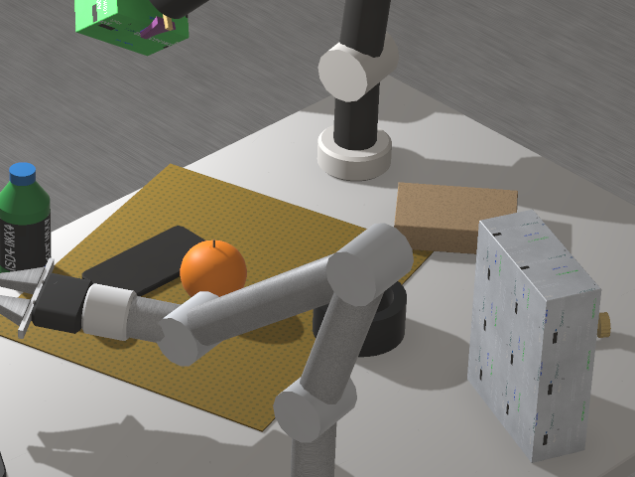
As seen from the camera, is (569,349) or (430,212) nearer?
(569,349)

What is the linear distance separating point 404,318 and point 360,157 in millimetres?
335

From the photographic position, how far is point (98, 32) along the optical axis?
3.754 m

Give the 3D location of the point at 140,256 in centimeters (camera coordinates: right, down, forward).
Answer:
(-20.7, 2.1, 349.5)

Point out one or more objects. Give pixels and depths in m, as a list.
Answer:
- box (447, 215): 3.544 m

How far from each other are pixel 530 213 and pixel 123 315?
453 millimetres

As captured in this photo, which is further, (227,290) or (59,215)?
(59,215)

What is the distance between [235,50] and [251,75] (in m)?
0.088

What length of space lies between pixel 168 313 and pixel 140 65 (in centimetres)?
197.7

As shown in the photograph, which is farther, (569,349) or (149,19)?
(149,19)

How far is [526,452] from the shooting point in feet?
10.558

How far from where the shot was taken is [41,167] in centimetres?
487.3

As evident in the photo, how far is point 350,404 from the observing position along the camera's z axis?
3024 mm

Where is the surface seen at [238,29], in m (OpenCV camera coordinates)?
(-0.139, -0.368, 5.269)

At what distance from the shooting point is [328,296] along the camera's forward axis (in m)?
2.940

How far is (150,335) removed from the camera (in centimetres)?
322.5

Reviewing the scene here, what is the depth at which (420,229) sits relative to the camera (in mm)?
3524

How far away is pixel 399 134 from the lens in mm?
3760
